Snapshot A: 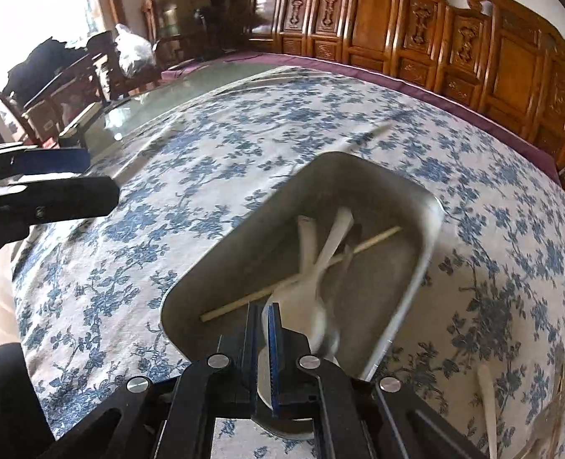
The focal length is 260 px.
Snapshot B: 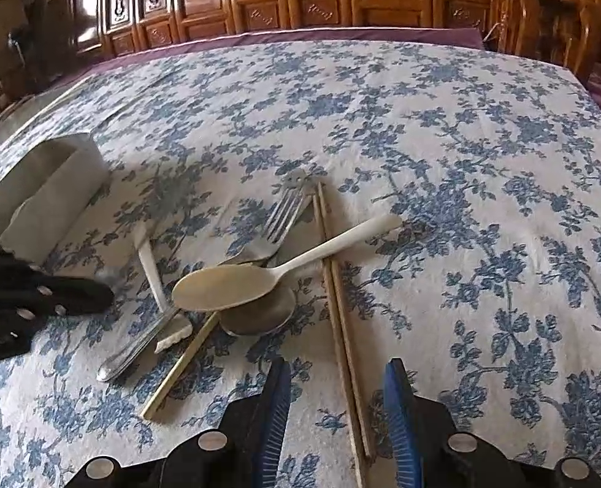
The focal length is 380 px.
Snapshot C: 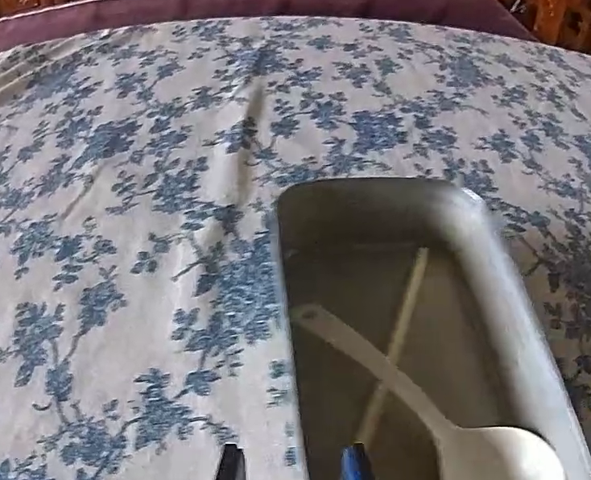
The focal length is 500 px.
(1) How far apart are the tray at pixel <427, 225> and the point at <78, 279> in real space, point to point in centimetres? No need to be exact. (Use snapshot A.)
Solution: Roughly 34 centimeters.
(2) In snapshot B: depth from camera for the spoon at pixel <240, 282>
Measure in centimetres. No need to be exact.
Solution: Roughly 22 centimeters.
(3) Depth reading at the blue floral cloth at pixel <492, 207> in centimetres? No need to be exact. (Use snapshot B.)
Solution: Roughly 25 centimeters.
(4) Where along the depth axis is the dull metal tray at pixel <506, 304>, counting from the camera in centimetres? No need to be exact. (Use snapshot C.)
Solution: Roughly 24 centimeters.
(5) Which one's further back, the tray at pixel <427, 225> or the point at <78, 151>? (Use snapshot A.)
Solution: The tray at pixel <427, 225>.
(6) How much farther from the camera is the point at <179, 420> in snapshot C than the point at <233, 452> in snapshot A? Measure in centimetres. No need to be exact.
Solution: 11 centimeters.
